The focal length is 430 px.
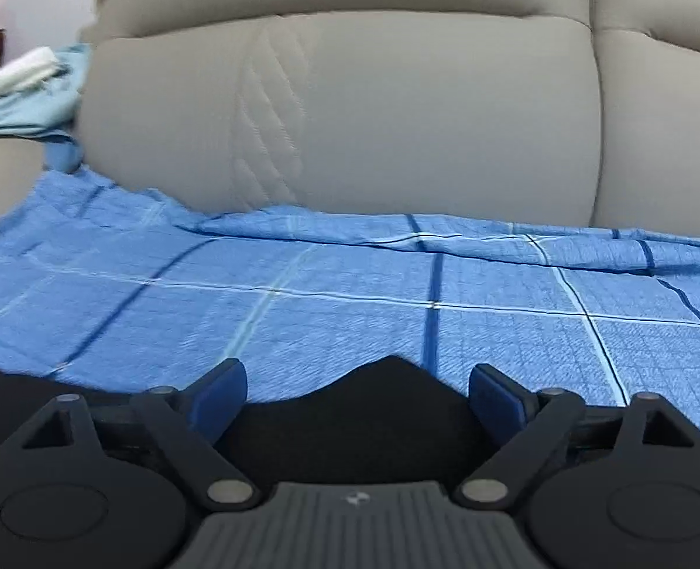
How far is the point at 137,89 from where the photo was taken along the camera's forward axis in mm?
480

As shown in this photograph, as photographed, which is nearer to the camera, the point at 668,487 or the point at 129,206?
the point at 668,487

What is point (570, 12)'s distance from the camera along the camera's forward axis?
0.384 meters

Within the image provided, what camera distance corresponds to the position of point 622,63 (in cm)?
36.7

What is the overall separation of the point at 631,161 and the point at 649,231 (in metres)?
0.079

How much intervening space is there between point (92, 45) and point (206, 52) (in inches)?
10.77

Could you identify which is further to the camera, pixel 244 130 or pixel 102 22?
pixel 102 22

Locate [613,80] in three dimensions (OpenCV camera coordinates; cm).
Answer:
(28.9, -21.9, 37.3)

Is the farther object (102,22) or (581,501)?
(102,22)

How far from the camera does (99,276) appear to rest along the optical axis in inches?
12.88

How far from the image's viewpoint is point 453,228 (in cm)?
39.0

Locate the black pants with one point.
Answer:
(388,386)

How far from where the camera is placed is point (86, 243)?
0.390 metres

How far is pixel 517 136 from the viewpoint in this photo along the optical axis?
0.400 meters

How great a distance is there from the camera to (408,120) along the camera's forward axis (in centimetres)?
41.1

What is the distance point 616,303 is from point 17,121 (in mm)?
718

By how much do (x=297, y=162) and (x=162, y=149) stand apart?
18.0 centimetres

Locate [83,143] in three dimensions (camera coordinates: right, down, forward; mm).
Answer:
(-388, -198, 520)
